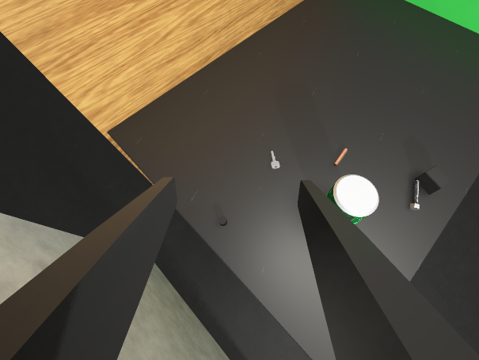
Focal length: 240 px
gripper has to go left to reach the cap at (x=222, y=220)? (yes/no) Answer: Yes
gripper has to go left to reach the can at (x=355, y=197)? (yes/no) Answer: No
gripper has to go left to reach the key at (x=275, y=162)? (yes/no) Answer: No
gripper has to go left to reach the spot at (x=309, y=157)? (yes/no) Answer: No
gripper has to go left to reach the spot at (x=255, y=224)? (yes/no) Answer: No
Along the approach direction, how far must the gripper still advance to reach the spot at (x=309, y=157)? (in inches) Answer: 16 in
